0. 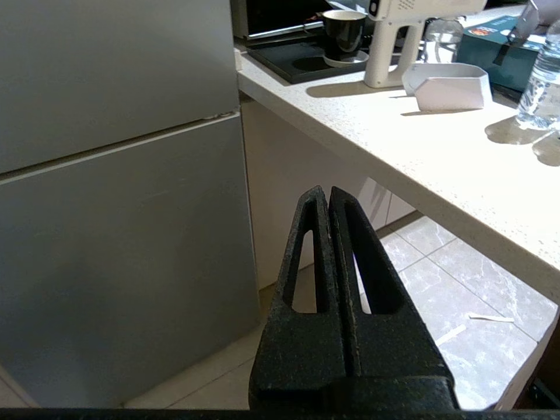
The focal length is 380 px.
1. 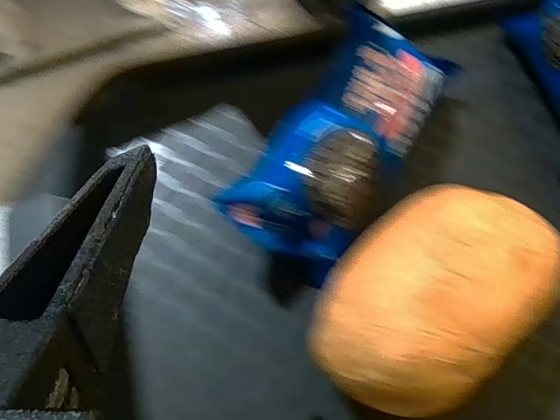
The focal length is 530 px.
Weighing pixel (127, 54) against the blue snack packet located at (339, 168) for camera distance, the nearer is the blue snack packet located at (339, 168).
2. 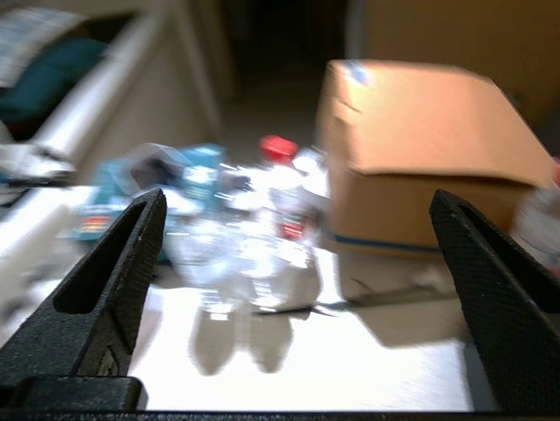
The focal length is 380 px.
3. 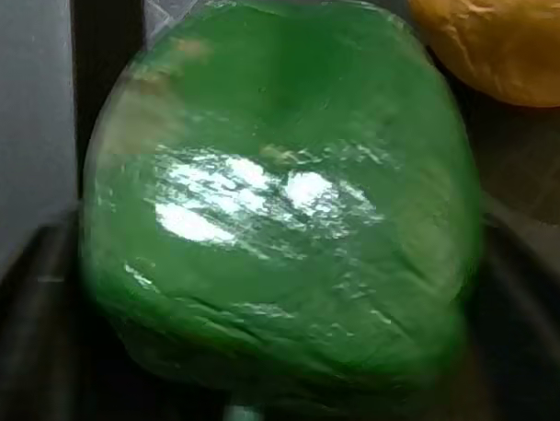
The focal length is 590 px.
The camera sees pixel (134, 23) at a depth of 16.3 centimeters.
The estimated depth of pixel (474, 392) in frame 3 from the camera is 15.4 centimeters.
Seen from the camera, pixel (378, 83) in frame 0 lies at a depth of 74.5 centimeters.
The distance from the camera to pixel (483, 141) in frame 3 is 16.4 centimeters.
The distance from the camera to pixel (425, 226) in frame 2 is 50.9 centimeters.
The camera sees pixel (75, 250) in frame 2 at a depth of 56.4 centimeters.
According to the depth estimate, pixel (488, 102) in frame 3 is 16.6 centimeters from the camera.
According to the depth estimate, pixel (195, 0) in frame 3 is 16.8 centimeters from the camera.
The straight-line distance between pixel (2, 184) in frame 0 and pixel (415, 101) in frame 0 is 75.4 centimeters.
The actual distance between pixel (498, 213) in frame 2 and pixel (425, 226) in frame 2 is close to 8.7 centimeters.
